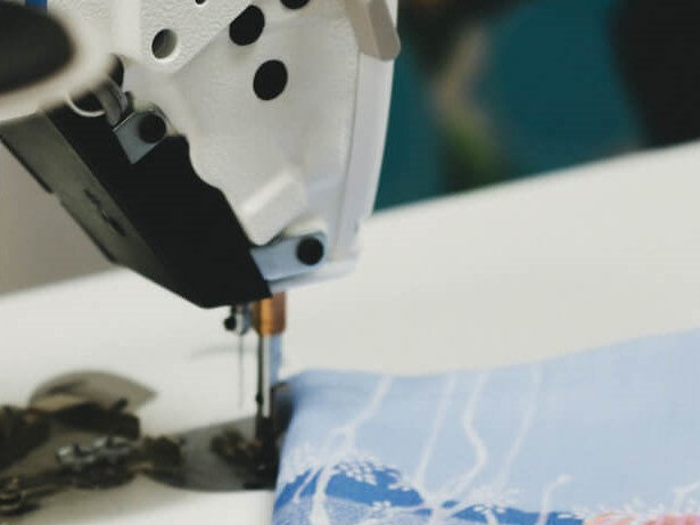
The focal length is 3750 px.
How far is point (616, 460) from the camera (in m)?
1.34
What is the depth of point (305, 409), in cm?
136.5
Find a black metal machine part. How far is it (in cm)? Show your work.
Pixel: (140, 204)
Edges: (25, 119), (265, 295)
Span in the image = √((265 − 25)² + (295 − 119)²) = 298 px
True span ≈ 10.5 cm
Distance from the camera = focal length × true span ÷ span in the image = 3750 × 10.5 ÷ 298 = 132.1 cm
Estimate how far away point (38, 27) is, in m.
0.99
